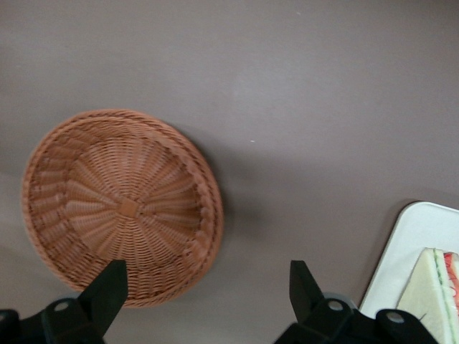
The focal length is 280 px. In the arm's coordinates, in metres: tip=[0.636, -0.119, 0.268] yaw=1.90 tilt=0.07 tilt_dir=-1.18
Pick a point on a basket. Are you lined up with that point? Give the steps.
Basket: pixel (122, 208)
Where the gripper would land: (234, 180)
Offset right in the image ~ -0.174 m
Offset up in the image ~ -0.042 m
Image right, in the arm's axes = (cos(yaw), sin(yaw)) = (cos(1.90), sin(1.90)) = (-0.323, 0.946)
Image up, in the arm's axes = (-sin(yaw), cos(yaw)) = (-0.946, -0.323)
Move = offset right * image right + offset up * image up = -0.174 * (-0.323, 0.946) + (-0.042) * (-0.946, -0.323) = (0.096, -0.151) m
Target = tip + move = (0.636, -0.119) + (0.096, -0.151) = (0.732, -0.270) m
Length of the move = sqrt(0.096**2 + (-0.151)**2) = 0.179 m
Lined up (within 0.02 m)? 0.179 >= 0.02, so no
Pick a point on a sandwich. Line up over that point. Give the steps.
Sandwich: pixel (434, 291)
Where the gripper would land: (234, 180)
Offset right in the image ~ 0.279 m
Offset up in the image ~ -0.149 m
Image right, in the arm's axes = (cos(yaw), sin(yaw)) = (cos(1.90), sin(1.90)) = (-0.323, 0.946)
Image up, in the arm's axes = (-sin(yaw), cos(yaw)) = (-0.946, -0.323)
Move = offset right * image right + offset up * image up = 0.279 * (-0.323, 0.946) + (-0.149) * (-0.946, -0.323) = (0.051, 0.312) m
Target = tip + move = (0.636, -0.119) + (0.051, 0.312) = (0.687, 0.193) m
Length of the move = sqrt(0.051**2 + 0.312**2) = 0.316 m
Lined up already (within 0.02 m)? 0.316 >= 0.02, so no
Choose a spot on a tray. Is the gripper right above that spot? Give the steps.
Tray: pixel (412, 240)
Where the gripper would land: (234, 180)
Offset right in the image ~ 0.271 m
Offset up in the image ~ -0.095 m
Image right, in the arm's axes = (cos(yaw), sin(yaw)) = (cos(1.90), sin(1.90)) = (-0.323, 0.946)
Image up, in the arm's axes = (-sin(yaw), cos(yaw)) = (-0.946, -0.323)
Move = offset right * image right + offset up * image up = 0.271 * (-0.323, 0.946) + (-0.095) * (-0.946, -0.323) = (0.002, 0.287) m
Target = tip + move = (0.636, -0.119) + (0.002, 0.287) = (0.638, 0.168) m
Length of the move = sqrt(0.002**2 + 0.287**2) = 0.287 m
Lined up (within 0.02 m)? 0.287 >= 0.02, so no
